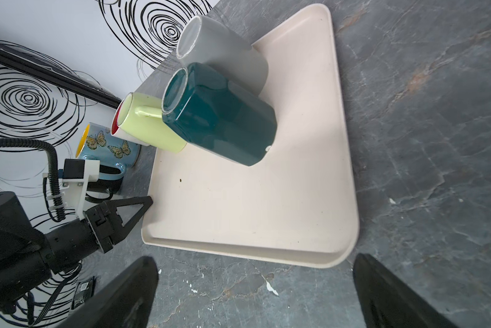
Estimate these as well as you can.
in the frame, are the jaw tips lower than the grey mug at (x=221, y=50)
Yep.

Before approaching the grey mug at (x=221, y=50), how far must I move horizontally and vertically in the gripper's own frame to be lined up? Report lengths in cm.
Shift 4.2 cm to the left and 7.5 cm up.

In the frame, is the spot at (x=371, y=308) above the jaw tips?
Nope.

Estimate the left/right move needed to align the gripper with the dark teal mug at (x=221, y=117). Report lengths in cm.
3.4 cm to the left or so.

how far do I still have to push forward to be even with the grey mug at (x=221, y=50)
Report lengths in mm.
206 mm more.

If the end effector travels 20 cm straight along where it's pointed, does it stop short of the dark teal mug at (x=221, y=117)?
Nope

